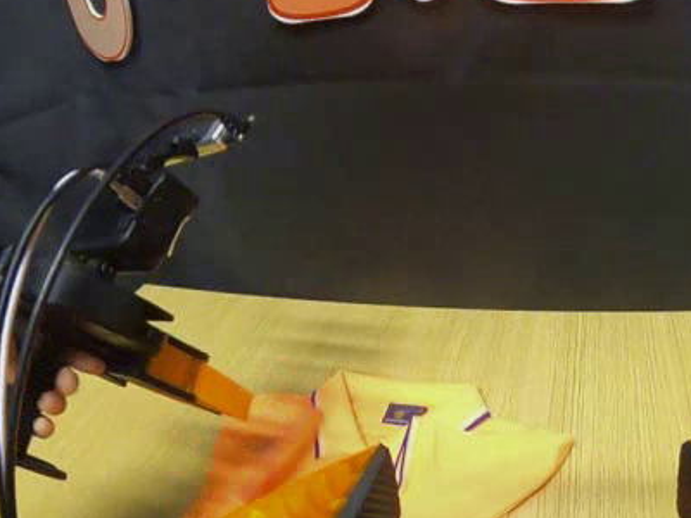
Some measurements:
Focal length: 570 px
please estimate depth for the point at (x=114, y=318)
Use a full sentence.

The point at (x=114, y=318) appears at a camera distance of 298 millimetres.

What's the depth of the point at (x=541, y=442) in this frame? Use a full sentence.

Looking through the camera, the point at (x=541, y=442) is about 419 millimetres away.

Taking 870 millimetres as the threshold, is the point at (x=272, y=479) beyond it from the camera? (yes/no)

No.

